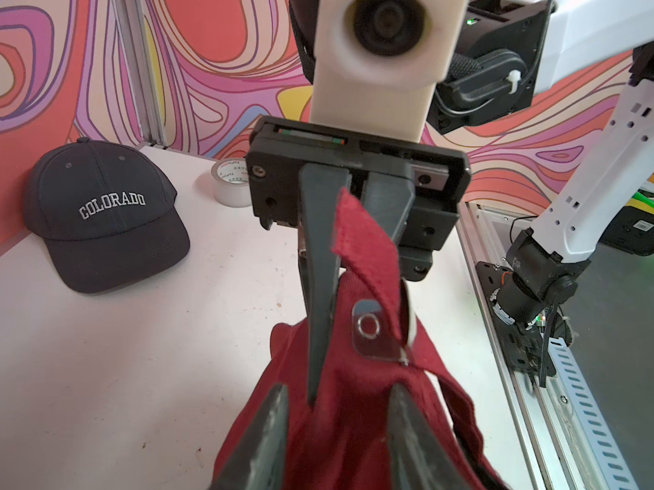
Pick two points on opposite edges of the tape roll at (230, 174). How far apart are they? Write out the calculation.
Real size ≈ 10.1 cm
Edges: (227, 158), (234, 207)
Size in the image = sqrt((234 - 227)^2 + (207 - 158)^2) = 49 px
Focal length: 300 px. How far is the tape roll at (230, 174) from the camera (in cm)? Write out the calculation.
Distance from the camera = focal length * real size / size in the image = 300 * 10.1 / 49 = 61.8 cm
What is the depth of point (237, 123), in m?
0.701
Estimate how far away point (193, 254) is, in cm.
47.3
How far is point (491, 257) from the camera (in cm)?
60.4
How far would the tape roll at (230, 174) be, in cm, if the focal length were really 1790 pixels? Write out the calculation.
Distance from the camera = focal length * real size / size in the image = 1790 * 10.1 / 49 = 369.0 cm
